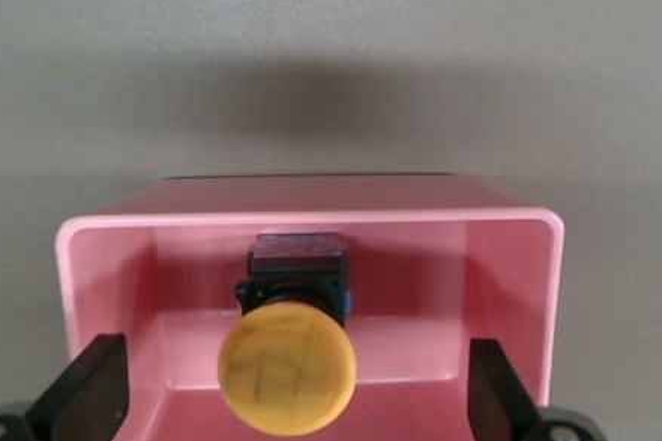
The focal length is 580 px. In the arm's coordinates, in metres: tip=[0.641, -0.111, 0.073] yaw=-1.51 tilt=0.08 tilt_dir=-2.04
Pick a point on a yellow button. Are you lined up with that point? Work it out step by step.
Yellow button: at (285, 360)
Spot straight below the gripper: (303, 353)
Gap right in the picture ≈ -0.005 m
Gap up in the picture ≈ 0.003 m
Picture right, in the arm's axes = (cos(yaw), sin(yaw)) = (cos(-1.51), sin(-1.51)) = (0.061, -0.998)
Picture up, in the arm's axes = (-sin(yaw), cos(yaw)) = (0.998, 0.061)
Move = gap right × picture right + gap up × picture up = -0.005 × (0.061, -0.998) + 0.003 × (0.998, 0.061) = (0.003, 0.005) m
Goal = tip + move = (0.641, -0.111) + (0.003, 0.005) = (0.644, -0.106) m
Distance to move = √(0.003² + 0.005²) = 0.006 m
Lined up (within 0.02 m)? 0.006 < 0.02, so yes
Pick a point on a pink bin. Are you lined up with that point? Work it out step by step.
Pink bin: at (455, 263)
Spot straight below the gripper: (303, 353)
Gap right in the picture ≈ 0.065 m
Gap up in the picture ≈ -0.005 m, after correcting for the viewing angle (in raw pixels, the point is above the landing spot)
Picture right, in the arm's axes = (cos(yaw), sin(yaw)) = (cos(-1.51), sin(-1.51)) = (0.061, -0.998)
Picture up, in the arm's axes = (-sin(yaw), cos(yaw)) = (0.998, 0.061)
Move = gap right × picture right + gap up × picture up = 0.065 × (0.061, -0.998) + (-0.005) × (0.998, 0.061) = (-0.001, -0.065) m
Goal = tip + move = (0.641, -0.111) + (-0.001, -0.065) = (0.640, -0.176) m
Distance to move = √((-0.001)² + (-0.065)²) = 0.065 m
Lined up (within 0.02 m)? 0.065 ≥ 0.02, so no
